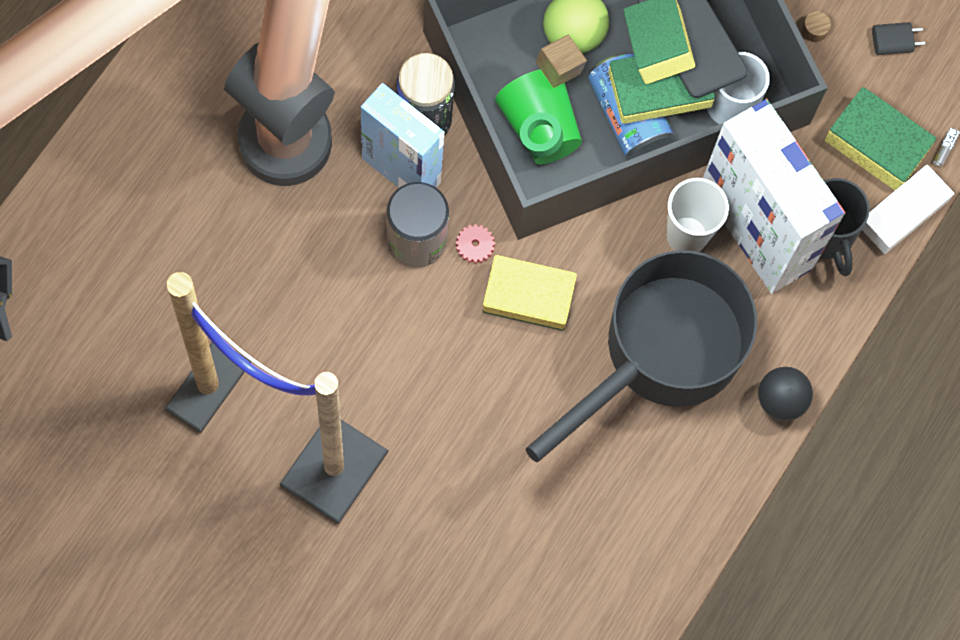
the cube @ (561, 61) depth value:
2.8m.
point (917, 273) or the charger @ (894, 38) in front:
The charger @ (894, 38).
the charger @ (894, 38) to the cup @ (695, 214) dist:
0.4m.
